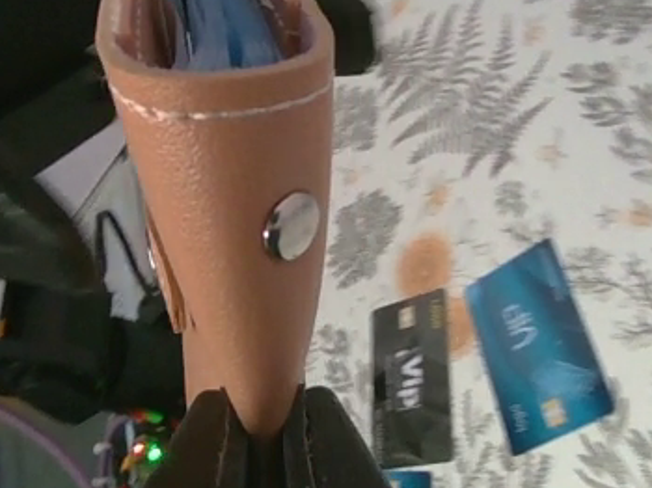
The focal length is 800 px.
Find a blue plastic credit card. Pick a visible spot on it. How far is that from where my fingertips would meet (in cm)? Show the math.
Where the fingertips would meet: pixel (276, 427), depth ≈ 9.5 cm
Blue plastic credit card: pixel (550, 388), depth ≈ 34.3 cm
Ahead = object depth − fingertip depth = 34.3 − 9.5 = 24.8 cm
Right of the fingertips ≈ 12.3 cm
Down from the fingertips ≈ 7.2 cm
Distance = √(ahead² + right² + down²) = √(24.8² + 12.3² + 7.2²) = 28.6 cm
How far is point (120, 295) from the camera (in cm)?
68.3
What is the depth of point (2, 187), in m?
0.13
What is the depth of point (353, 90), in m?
0.54
